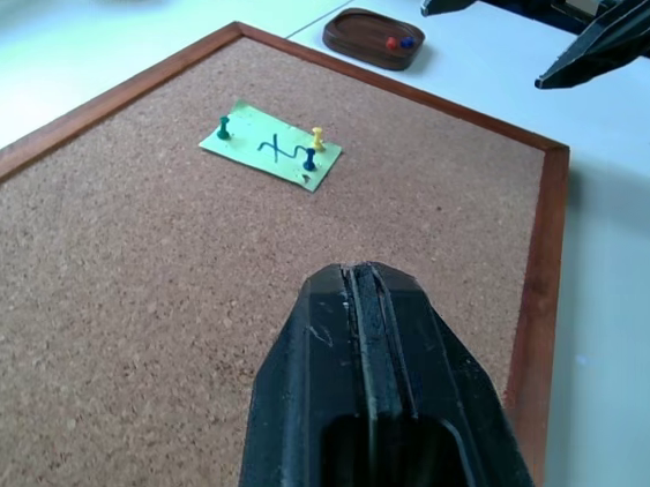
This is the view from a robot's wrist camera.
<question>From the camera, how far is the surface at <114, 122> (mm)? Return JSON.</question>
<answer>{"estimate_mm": 271}</answer>
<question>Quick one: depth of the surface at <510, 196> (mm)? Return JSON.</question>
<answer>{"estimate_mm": 292}</answer>
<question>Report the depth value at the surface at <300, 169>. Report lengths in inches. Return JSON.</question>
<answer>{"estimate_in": 10.7}</answer>
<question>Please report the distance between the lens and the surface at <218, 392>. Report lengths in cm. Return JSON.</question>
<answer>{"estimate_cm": 16.9}</answer>
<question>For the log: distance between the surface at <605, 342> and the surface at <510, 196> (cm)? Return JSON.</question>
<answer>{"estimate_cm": 11.0}</answer>
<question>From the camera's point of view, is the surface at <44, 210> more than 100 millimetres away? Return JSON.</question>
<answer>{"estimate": true}</answer>
